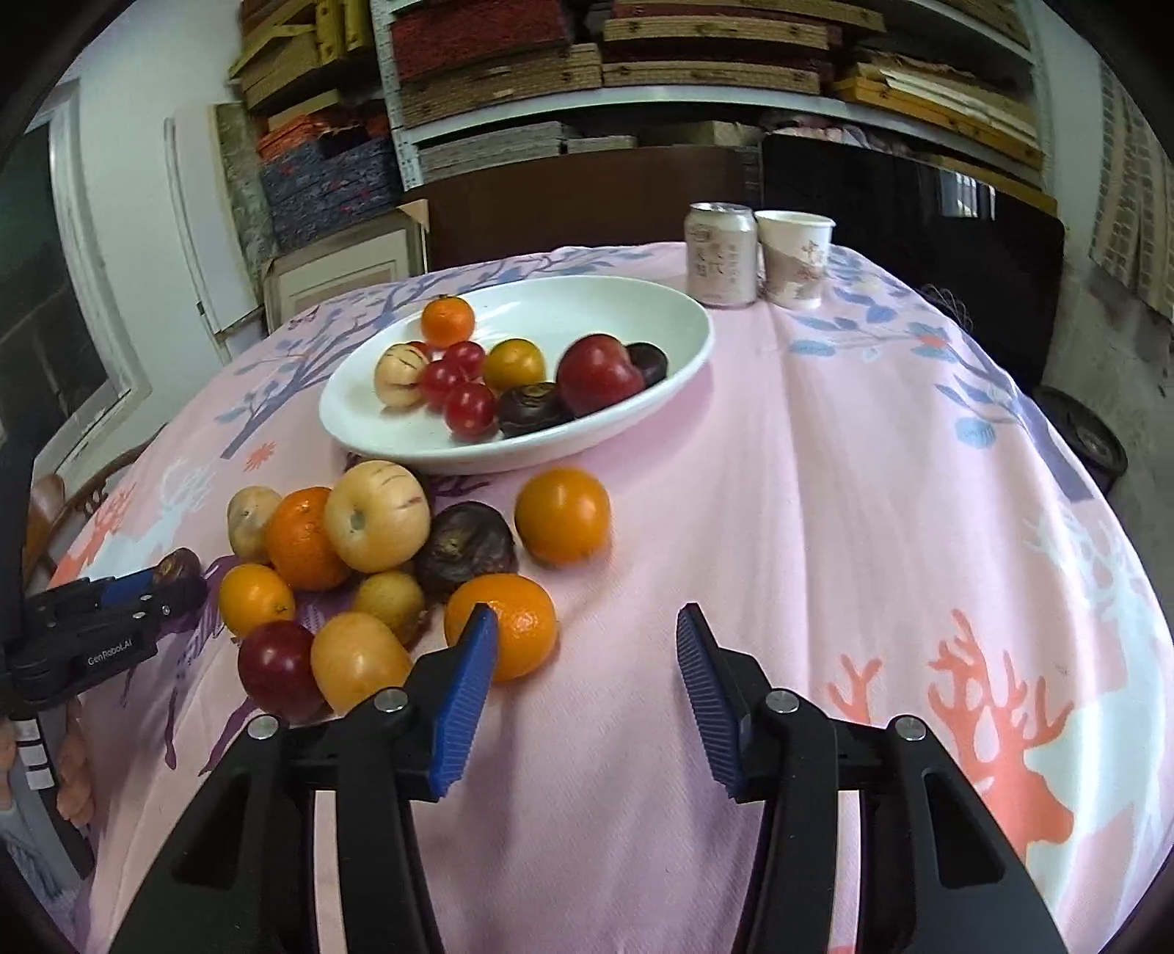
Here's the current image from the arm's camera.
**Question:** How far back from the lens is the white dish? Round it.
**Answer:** 36 cm.

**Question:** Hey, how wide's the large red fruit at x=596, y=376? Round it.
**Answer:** 4 cm.

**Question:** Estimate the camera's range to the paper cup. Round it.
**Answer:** 30 cm.

